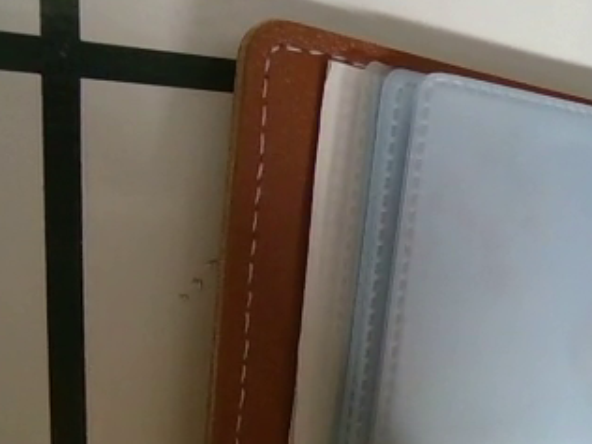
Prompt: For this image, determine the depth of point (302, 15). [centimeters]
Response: ~9.7 centimeters

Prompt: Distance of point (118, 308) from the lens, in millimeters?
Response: ~90 millimeters

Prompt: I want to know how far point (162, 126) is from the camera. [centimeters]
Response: ~9.1 centimeters

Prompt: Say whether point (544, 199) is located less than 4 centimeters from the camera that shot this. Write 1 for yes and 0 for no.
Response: 0

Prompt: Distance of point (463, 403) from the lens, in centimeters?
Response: ~9.4 centimeters

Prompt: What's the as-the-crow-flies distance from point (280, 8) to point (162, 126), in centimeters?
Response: ~2.1 centimeters

